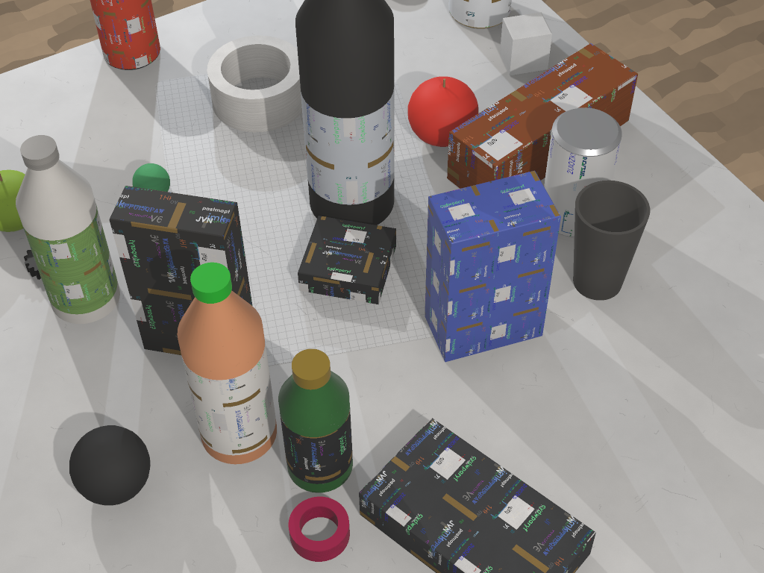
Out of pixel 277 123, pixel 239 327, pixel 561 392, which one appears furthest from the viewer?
pixel 277 123

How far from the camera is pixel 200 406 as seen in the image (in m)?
0.996

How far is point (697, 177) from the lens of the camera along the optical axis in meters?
1.268

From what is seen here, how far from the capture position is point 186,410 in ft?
3.566

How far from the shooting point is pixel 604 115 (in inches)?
45.32

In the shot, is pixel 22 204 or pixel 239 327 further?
pixel 22 204

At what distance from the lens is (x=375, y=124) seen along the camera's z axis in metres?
1.121

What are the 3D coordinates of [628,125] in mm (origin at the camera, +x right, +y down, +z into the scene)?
(270, -176, 1319)

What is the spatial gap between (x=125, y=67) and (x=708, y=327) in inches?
27.88

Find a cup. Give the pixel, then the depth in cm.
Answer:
[604,248], 109.4 cm

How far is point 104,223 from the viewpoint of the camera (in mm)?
1233

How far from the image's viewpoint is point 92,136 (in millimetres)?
1316

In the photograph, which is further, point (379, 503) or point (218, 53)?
point (218, 53)

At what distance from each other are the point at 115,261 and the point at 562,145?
0.454 m

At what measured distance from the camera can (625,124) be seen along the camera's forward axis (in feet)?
4.331

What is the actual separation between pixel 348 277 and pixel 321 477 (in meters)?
0.217

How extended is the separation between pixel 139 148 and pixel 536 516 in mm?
608

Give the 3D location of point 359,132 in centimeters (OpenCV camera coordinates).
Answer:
(-2.0, -14.3, 111.9)
